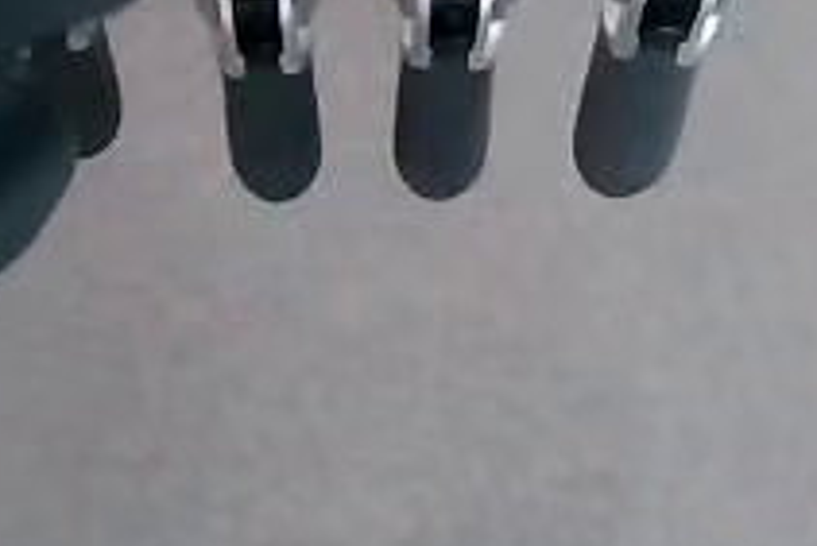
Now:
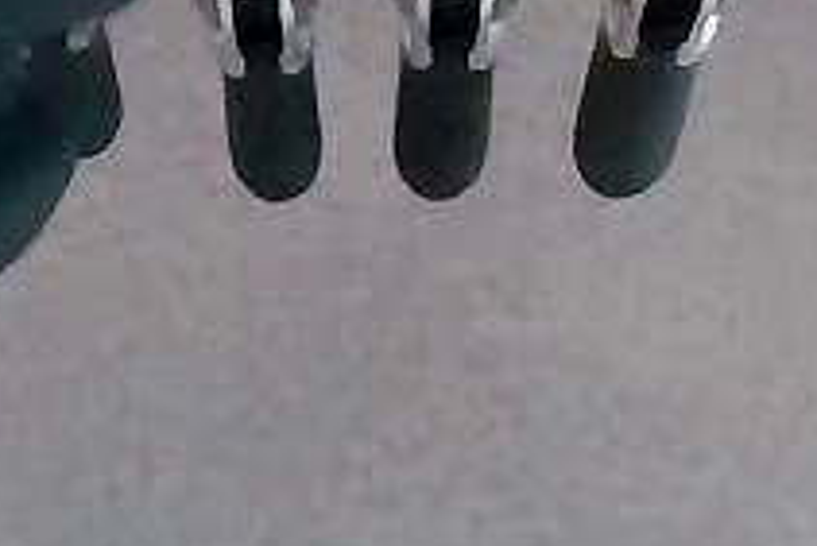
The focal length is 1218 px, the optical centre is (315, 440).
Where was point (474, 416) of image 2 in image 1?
[196, 404]
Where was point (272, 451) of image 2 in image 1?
[16, 507]
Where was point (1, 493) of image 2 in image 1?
out of view
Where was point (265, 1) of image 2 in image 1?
on the gripper
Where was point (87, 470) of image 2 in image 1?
out of view
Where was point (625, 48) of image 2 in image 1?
on the gripper
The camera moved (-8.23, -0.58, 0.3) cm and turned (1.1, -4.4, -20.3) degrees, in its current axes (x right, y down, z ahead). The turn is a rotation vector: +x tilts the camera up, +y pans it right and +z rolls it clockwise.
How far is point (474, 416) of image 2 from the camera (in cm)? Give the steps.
Match in image 1: (196, 404)
Lens distortion: small
Corrected for the turn = (196, 404) rotated by (-1.1, 4.4, 20.3) degrees = (304, 405)
Parallax in x = 304 - 474 = -170 px
Pixels from centre = 304 - 315 = -11 px
Depth = (focal length * move right - pixels from centre * move ahead) / parallax = (1218 * (-8.23) - (-11) * 0.3) / (-170) = (-10024.14 - (-3.3)) / (-170) = -10020.84 / (-170) = 58.9 cm
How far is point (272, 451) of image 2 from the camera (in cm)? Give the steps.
Match in image 1: (16, 507)
Lens distortion: small
Corrected for the turn = (16, 507) rotated by (-1.1, 4.4, 20.3) degrees = (103, 439)
Parallax in x = 103 - 272 = -169 px
Pixels from centre = 103 - 315 = -212 px
Depth = (focal length * move right - pixels from centre * move ahead) / parallax = (1218 * (-8.23) - (-212) * 0.3) / (-169) = (-10024.14 - (-63.6)) / (-169) = -9960.54 / (-169) = 58.9 cm
